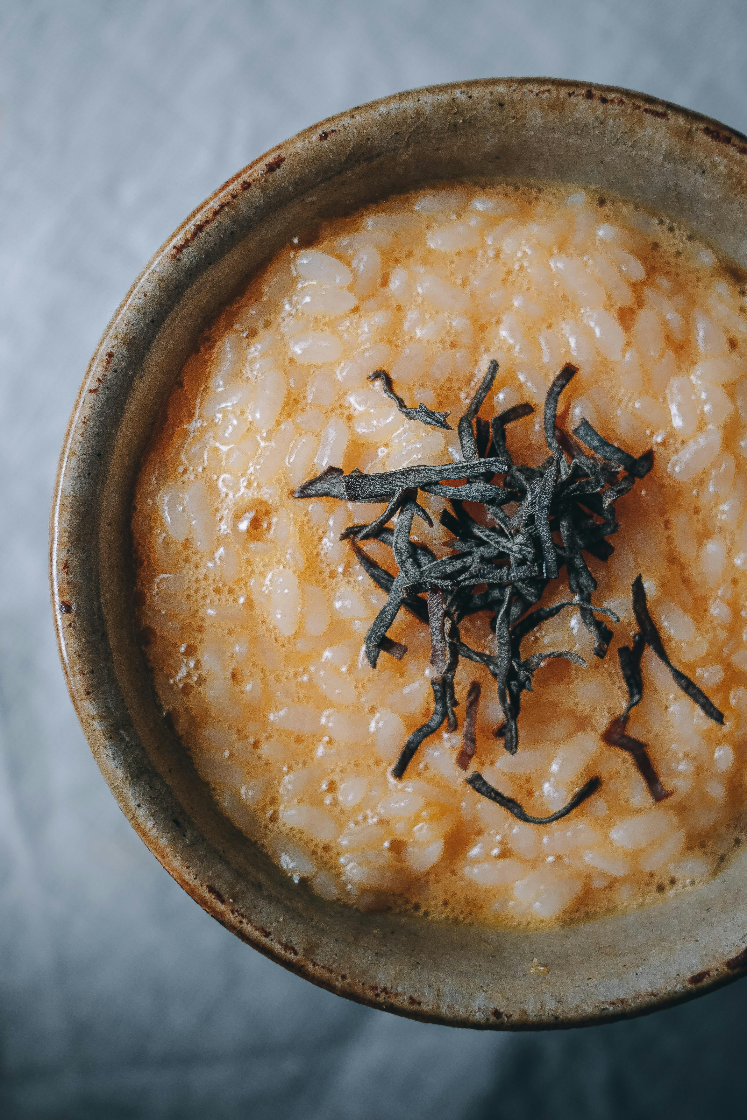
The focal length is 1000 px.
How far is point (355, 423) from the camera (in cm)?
12.5
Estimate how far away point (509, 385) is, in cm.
12.4
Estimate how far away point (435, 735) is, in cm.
12.5
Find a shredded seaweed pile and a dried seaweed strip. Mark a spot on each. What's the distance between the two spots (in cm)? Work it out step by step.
Shredded seaweed pile: at (503, 567), depth ~ 11.9 cm
Dried seaweed strip: at (409, 478), depth ~ 11.8 cm
Difference in the image plane ~ 1.5 cm
Depth difference = 11.9 - 11.8 = 0.1 cm
Total distance = sqrt(difference in the image plane**2 + depth difference**2) = sqrt(1.5**2 + 0.1**2) = 1.5 cm
